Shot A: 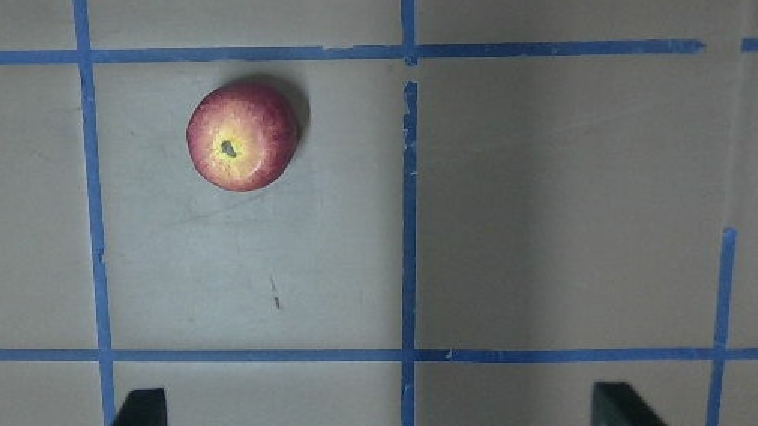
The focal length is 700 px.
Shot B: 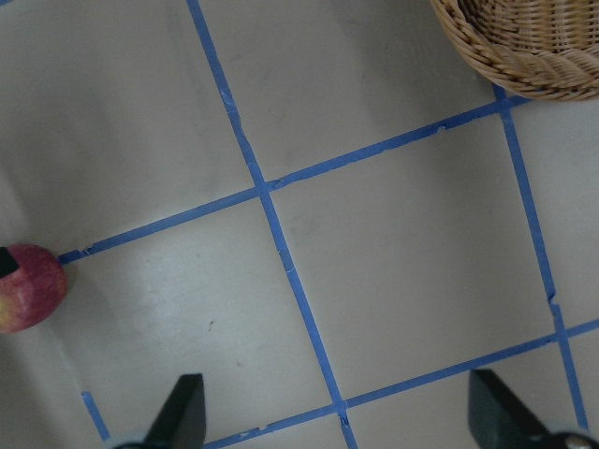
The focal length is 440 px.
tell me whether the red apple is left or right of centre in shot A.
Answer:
left
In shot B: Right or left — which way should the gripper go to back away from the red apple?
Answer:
right
